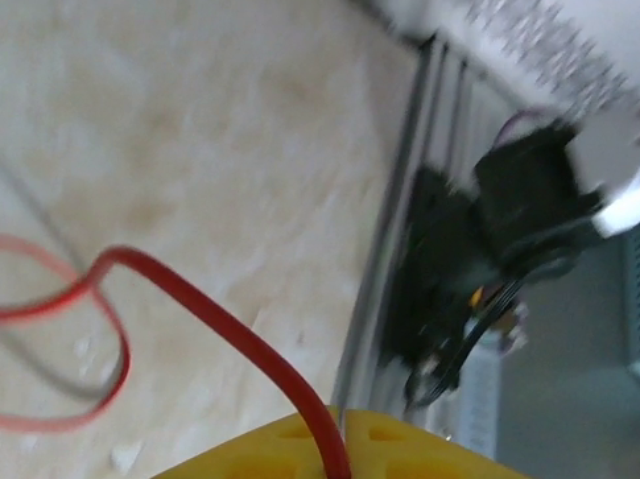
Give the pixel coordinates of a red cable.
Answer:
(194, 293)

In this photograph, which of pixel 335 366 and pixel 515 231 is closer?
pixel 515 231

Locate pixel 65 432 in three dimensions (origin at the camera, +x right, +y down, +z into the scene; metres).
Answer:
(-0.117, 0.089, 0.240)

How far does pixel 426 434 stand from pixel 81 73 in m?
0.321

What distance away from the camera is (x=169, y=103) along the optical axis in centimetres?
34.9

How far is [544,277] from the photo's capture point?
13.09 inches

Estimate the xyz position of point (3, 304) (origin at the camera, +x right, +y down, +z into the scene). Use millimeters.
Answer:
(-150, 31, 249)

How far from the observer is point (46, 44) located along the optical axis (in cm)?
31.7

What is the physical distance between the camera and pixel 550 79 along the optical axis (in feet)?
1.985

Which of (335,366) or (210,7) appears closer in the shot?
(335,366)

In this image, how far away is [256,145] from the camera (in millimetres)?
376

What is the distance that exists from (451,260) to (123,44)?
0.878 feet

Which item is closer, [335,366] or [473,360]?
[335,366]

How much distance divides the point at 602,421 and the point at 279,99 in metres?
0.411

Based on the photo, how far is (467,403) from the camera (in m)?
0.385

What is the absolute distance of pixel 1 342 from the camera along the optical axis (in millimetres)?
242

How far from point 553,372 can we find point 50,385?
404 millimetres

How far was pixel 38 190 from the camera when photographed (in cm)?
27.9
